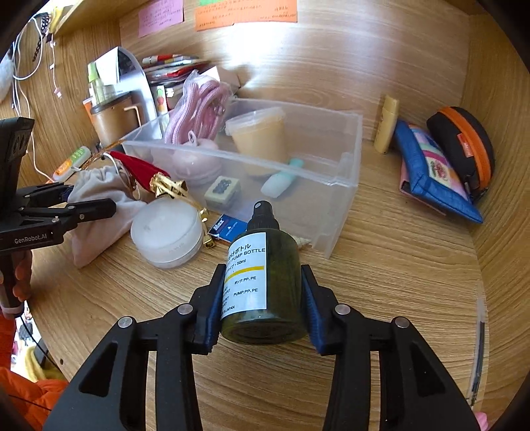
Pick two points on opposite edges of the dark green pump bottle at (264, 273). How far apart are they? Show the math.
Physical span ≈ 3.7 cm
Edge pixels: (225, 273), (301, 273)
Span in pixels = 301 - 225 = 76 px
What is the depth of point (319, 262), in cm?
16.5
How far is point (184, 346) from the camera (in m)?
0.057
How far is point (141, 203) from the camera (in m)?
0.182
